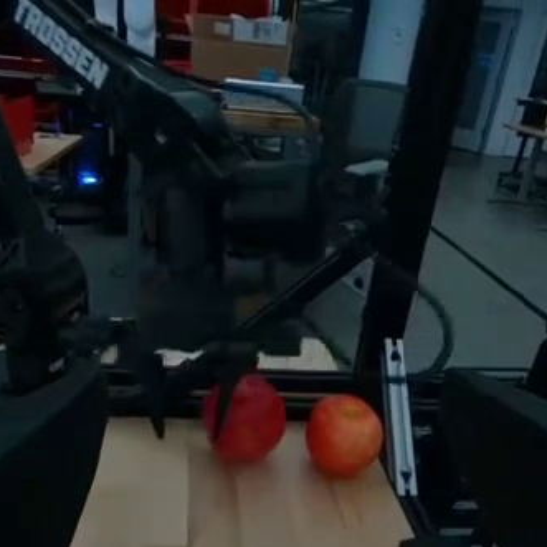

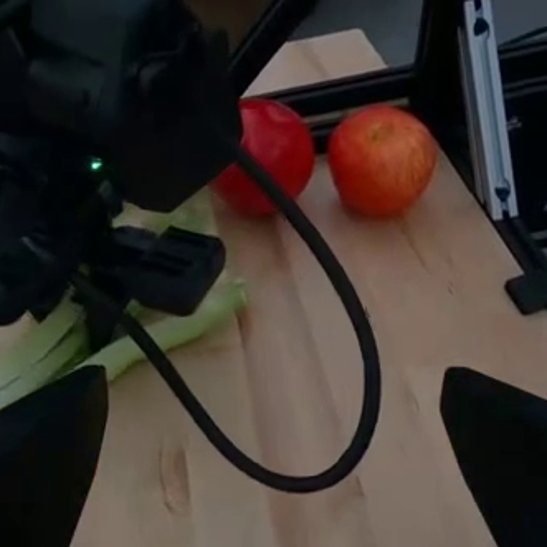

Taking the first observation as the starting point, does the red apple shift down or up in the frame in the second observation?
up
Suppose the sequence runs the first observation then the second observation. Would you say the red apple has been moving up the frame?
yes
